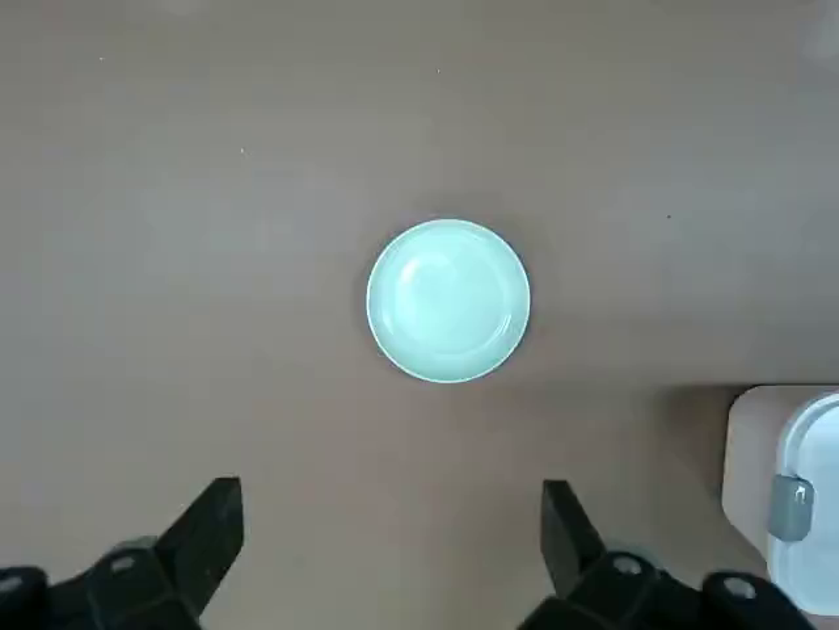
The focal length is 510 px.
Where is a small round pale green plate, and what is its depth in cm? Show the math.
Pixel: (447, 288)
Endpoints: (448, 219), (448, 382)
Size in pixels = 382 − 219 = 163 px
Real size ≈ 20.0 cm
Depth = focal length × real size / size in pixels = 510 × 20.0 / 163 = 62.6 cm
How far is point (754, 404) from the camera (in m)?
0.602
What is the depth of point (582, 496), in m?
0.664
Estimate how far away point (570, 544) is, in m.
0.108
